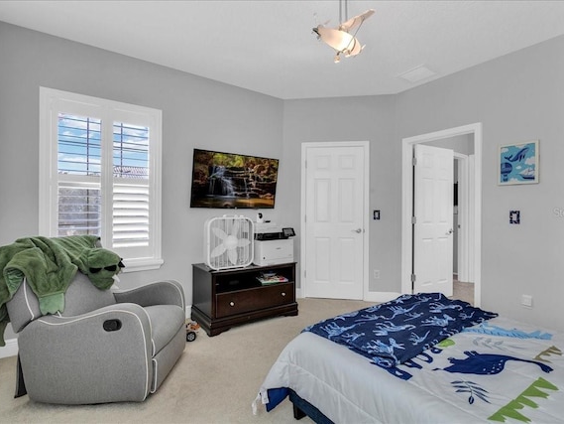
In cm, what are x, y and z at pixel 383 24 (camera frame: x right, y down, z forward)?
(86, -159, 270)

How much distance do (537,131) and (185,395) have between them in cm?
371

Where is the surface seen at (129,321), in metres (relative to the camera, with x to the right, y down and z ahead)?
(-0.92, 0.66, 1.95)

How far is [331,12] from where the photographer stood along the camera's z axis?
2.54 m

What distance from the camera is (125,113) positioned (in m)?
3.26

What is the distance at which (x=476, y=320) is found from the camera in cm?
207

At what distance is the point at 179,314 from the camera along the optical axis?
260 centimetres

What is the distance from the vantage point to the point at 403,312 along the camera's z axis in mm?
2131

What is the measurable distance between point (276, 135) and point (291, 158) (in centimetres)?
38

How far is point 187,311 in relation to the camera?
3.62m

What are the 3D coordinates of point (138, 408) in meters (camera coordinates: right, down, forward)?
(-0.89, 1.22, 2.00)

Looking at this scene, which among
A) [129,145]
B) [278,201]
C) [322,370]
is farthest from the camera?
[278,201]

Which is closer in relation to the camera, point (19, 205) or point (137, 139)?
point (19, 205)

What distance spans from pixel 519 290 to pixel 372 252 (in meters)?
1.68

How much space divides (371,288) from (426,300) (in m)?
2.00

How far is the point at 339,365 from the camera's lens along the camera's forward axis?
5.12ft

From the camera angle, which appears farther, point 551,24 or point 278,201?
point 278,201

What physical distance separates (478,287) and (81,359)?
3.61 meters

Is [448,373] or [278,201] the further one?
[278,201]

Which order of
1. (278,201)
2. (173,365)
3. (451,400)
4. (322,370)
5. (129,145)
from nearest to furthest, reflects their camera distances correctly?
(451,400), (322,370), (173,365), (129,145), (278,201)

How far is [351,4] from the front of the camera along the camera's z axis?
2.43m

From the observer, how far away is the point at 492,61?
10.8ft

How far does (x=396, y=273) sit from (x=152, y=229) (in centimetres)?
311
